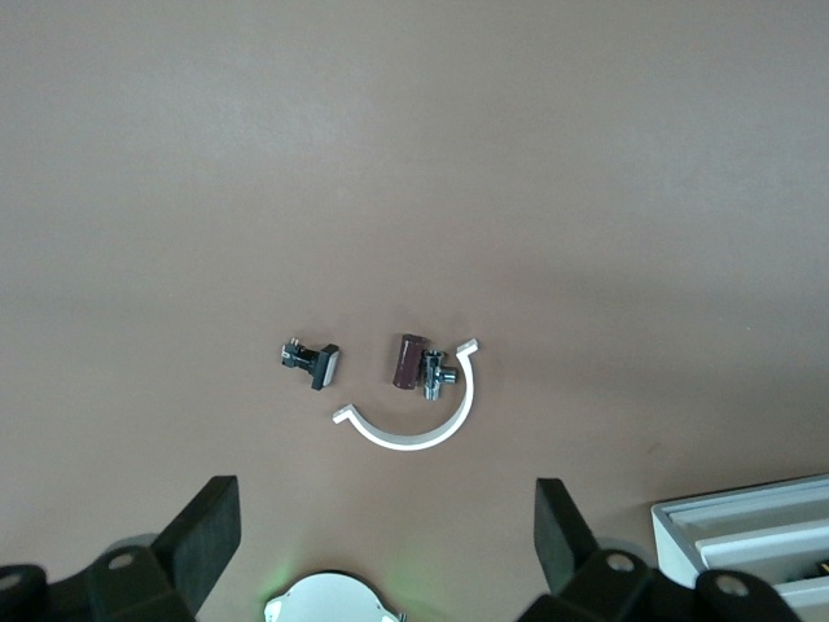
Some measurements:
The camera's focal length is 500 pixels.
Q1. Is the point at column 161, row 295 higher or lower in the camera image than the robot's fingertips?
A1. higher

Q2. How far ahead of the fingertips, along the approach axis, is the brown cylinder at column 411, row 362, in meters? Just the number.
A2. 0.425

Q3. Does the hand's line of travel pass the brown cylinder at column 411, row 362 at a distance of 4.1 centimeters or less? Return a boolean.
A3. true

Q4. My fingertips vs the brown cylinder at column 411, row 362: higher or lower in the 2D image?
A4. lower

